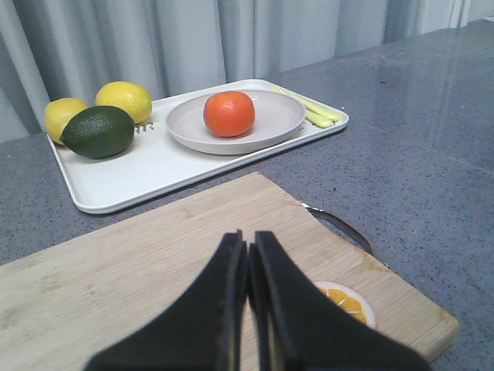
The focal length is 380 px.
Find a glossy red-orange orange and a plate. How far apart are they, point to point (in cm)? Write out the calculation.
Glossy red-orange orange: at (228, 110), depth: about 48.3 cm
Plate: at (280, 115), depth: about 59.2 cm
Difference across the image: about 7.6 cm
Depth difference = 59.2 - 48.3 = 10.9 cm
Distance = sqrt(difference across the image^2 + depth difference^2) = sqrt(7.6^2 + 10.9^2) = 13.3 cm
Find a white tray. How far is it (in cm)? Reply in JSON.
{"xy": [157, 166], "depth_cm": 46.6}
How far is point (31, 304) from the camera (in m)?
0.28
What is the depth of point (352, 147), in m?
0.49
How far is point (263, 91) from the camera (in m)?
0.63
